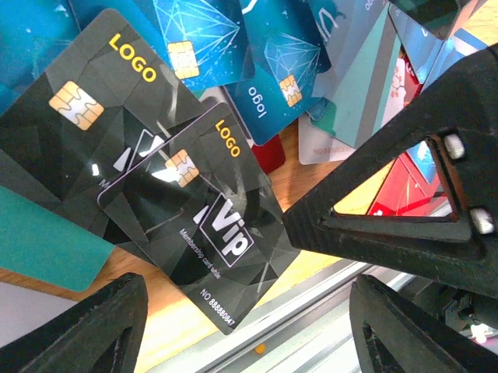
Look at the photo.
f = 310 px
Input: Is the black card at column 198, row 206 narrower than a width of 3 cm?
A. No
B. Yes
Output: A
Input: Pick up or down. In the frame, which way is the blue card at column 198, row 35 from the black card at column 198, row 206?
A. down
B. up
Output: B
